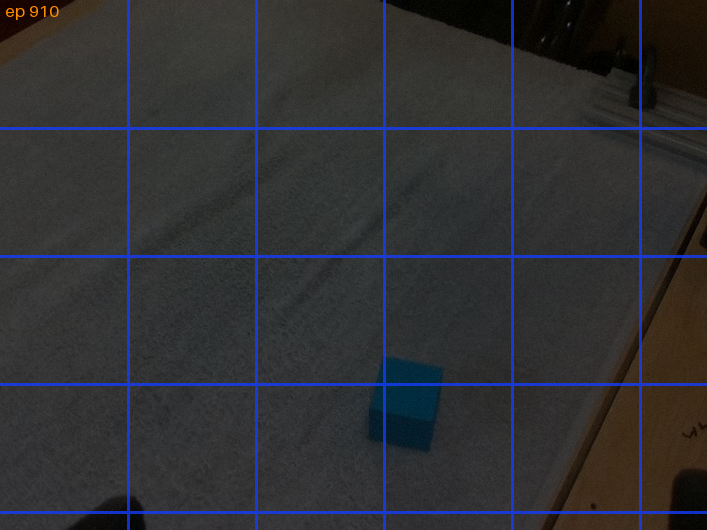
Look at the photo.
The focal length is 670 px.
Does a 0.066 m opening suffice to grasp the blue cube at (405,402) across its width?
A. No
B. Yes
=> B. Yes
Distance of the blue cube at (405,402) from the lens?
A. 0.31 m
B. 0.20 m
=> A. 0.31 m
